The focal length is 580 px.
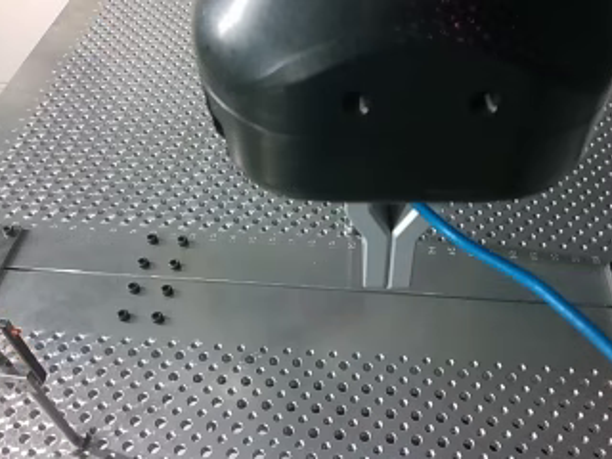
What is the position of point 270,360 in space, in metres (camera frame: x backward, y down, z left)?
(-0.495, 0.112, 0.030)

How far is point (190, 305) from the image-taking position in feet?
1.754

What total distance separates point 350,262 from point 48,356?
0.910ft

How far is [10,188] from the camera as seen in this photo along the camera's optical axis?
2.113ft

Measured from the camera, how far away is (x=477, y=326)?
1.669 feet

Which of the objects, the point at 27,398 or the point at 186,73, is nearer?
the point at 27,398

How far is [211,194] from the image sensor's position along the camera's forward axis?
0.631 m

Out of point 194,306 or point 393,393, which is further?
point 194,306

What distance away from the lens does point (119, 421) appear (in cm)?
46.2

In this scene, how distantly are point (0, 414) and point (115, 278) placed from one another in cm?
14.6

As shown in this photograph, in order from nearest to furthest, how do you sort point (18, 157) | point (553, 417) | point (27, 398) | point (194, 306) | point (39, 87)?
point (553, 417)
point (27, 398)
point (194, 306)
point (18, 157)
point (39, 87)

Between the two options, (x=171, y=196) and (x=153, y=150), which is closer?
(x=171, y=196)

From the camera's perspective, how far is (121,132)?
70.3 cm

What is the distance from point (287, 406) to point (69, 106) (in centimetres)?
48.5

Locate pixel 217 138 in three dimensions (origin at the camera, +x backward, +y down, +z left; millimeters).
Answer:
(-693, -106, 104)

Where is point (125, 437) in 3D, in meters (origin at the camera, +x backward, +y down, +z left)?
(-0.454, 0.160, 0.139)

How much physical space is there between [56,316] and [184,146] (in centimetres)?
24.6

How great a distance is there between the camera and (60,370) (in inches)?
19.48

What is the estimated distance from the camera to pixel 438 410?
1.498 feet

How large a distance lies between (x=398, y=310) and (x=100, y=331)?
0.264 meters

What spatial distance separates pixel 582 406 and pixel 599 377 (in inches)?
1.31

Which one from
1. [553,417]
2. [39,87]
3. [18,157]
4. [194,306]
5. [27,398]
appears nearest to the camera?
[553,417]

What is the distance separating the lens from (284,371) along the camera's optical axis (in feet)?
1.601
